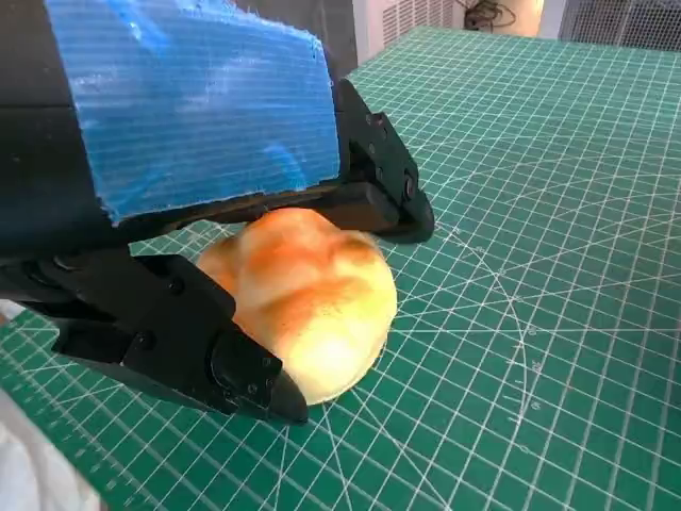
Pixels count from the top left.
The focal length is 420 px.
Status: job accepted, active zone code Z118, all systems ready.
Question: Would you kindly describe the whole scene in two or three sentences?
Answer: A black gripper with a blue patch on it has its fingers around a round, golden-brown object that looks like a bread bun. Below is a green mat covered with white grid lines and curved markings. Some white material is partly visible at the lower left, and a dark cable can be seen in the background.

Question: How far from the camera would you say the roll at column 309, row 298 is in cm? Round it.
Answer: 13 cm

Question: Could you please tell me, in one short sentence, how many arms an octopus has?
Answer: An octopus has eight arms.

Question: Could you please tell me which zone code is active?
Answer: The active zone code is Z118.

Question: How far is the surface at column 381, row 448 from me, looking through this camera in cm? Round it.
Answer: 14 cm

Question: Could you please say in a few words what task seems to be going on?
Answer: Gripping a bread-like bun.

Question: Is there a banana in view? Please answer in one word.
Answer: No

